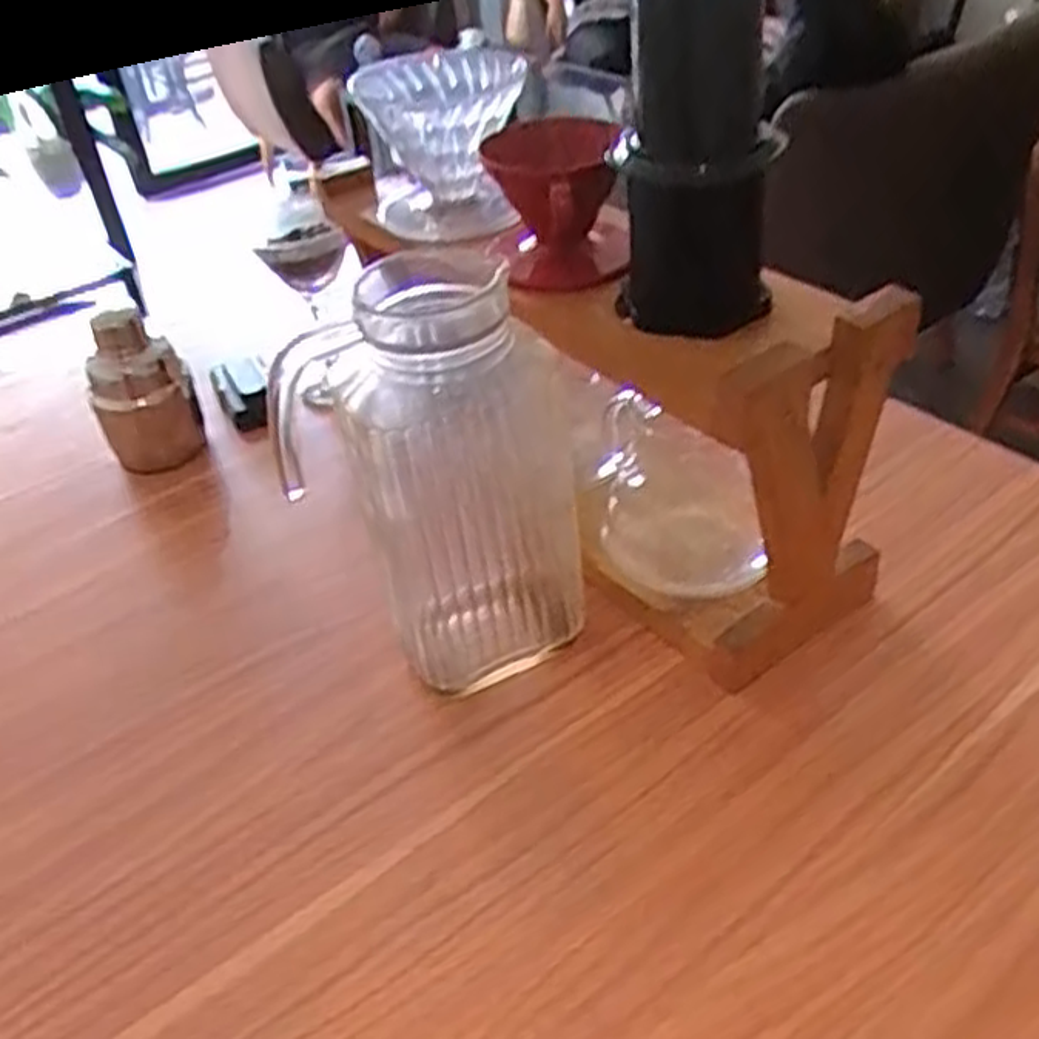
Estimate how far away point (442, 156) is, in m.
0.594
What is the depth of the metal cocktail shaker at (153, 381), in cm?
80.8
